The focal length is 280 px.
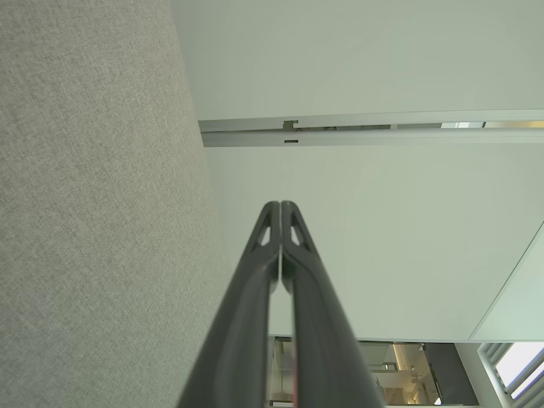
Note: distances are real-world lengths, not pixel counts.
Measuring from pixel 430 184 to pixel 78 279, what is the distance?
785mm

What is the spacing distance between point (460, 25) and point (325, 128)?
34.2 centimetres

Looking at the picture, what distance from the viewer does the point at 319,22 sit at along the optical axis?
0.546 metres

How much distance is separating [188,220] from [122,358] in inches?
6.28

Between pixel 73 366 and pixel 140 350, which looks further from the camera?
pixel 140 350

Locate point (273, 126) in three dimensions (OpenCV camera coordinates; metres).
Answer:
(0.006, -0.196, 0.684)

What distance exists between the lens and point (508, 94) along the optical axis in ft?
1.960

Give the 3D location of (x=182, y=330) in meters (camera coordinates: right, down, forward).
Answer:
(-0.101, 0.143, 0.314)

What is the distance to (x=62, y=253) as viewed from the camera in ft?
0.537

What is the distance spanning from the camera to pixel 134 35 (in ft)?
0.751

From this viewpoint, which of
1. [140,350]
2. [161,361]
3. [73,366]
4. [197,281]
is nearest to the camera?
[73,366]

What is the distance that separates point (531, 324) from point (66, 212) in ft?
4.682

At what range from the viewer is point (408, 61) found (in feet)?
1.895

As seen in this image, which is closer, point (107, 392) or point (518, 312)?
point (107, 392)

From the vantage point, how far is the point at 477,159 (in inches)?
26.68

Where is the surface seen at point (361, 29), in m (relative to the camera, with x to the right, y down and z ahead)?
(0.184, -0.358, 0.545)

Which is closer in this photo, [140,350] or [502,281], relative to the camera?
[140,350]

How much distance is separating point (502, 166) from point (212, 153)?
2.465 feet

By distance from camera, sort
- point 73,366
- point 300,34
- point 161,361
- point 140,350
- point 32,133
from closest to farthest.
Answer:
point 32,133
point 73,366
point 140,350
point 161,361
point 300,34

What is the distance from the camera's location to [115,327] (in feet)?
0.682

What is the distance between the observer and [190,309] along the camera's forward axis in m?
0.335

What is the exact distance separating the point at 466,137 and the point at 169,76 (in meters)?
0.680

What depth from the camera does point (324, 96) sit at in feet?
2.073
